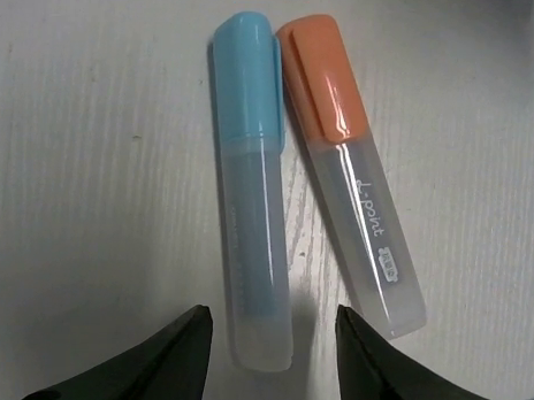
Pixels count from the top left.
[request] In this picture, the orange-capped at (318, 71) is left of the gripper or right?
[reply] right
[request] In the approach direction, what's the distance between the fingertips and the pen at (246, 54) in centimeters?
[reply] 6.1 centimeters
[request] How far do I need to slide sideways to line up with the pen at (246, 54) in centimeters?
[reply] left 0.8 centimeters
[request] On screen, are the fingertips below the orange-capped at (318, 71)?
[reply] yes
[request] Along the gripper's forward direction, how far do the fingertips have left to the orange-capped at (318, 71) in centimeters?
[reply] 6.4 centimeters
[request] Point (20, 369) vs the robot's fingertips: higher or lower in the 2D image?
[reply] lower
